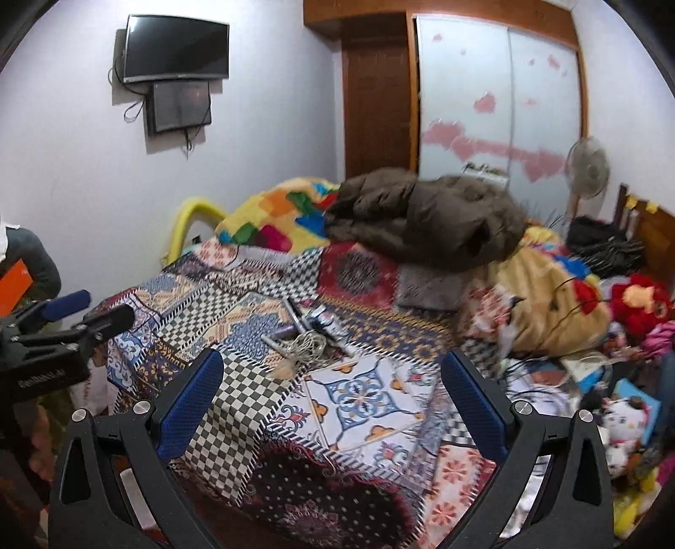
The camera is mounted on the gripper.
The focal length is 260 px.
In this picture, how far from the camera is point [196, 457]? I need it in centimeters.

32 cm

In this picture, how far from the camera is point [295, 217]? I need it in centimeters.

90 cm

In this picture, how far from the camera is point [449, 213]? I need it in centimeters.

45 cm

